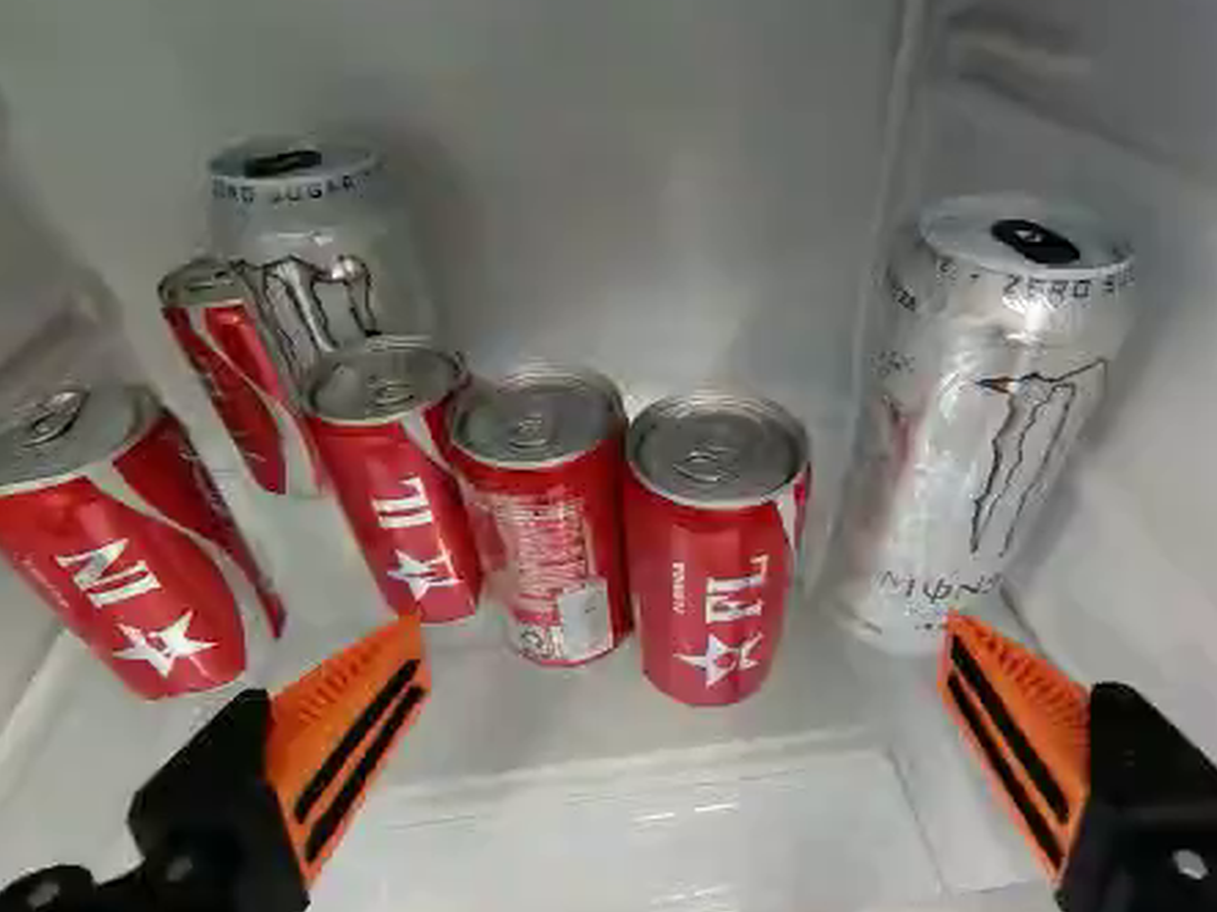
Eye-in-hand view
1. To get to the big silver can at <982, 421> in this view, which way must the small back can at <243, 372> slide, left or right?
right
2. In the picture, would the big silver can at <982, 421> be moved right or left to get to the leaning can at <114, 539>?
left
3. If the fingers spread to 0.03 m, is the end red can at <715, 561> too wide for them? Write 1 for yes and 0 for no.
1
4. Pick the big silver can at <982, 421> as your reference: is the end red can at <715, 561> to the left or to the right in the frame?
left
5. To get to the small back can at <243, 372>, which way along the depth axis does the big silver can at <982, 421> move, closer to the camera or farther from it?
farther
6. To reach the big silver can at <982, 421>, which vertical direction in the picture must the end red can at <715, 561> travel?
up
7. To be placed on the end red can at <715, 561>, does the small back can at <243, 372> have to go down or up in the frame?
down
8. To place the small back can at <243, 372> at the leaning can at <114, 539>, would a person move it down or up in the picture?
down
